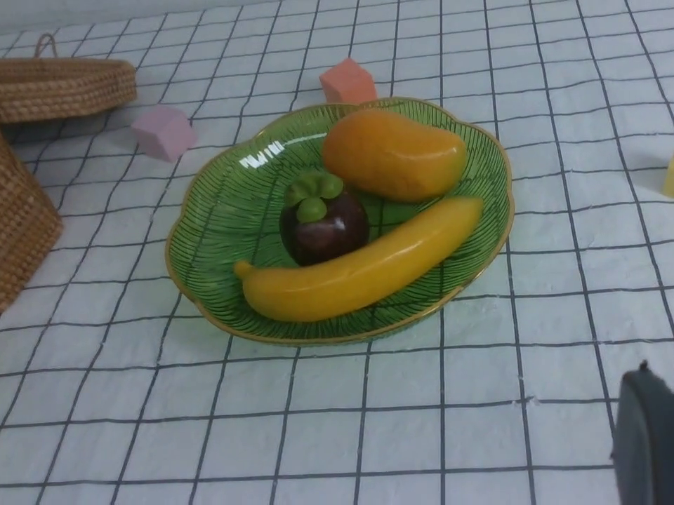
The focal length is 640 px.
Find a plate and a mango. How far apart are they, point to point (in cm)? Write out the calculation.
Plate: pixel (225, 230), depth ≈ 49.5 cm
Mango: pixel (396, 156), depth ≈ 45.5 cm
Difference in the image plane ≈ 14.3 cm
Depth difference = 49.5 − 45.5 = 4.0 cm
Straight-line distance = √(difference in the image plane² + depth difference²) = √(14.3² + 4.0²) = 14.8 cm
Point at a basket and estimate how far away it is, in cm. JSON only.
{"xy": [6, 214], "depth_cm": 47.8}
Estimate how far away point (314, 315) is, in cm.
41.8
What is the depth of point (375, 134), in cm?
46.5
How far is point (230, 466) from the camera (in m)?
0.374
